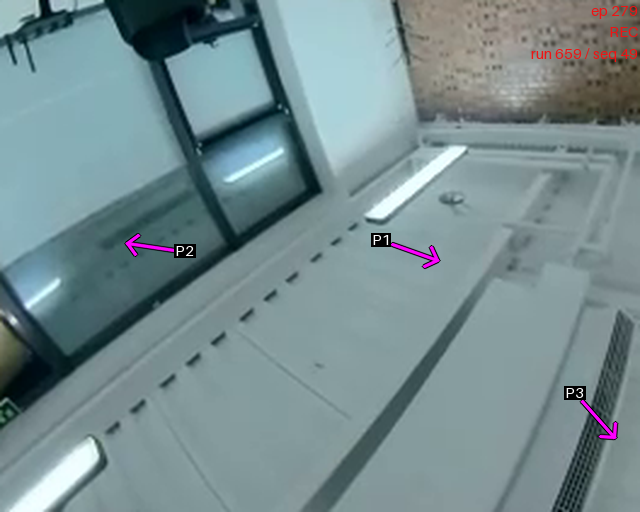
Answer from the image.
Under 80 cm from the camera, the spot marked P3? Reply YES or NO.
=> NO.
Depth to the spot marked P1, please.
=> About 264 cm.
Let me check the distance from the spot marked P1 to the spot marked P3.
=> About 165 cm.
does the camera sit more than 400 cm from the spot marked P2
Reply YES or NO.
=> NO.
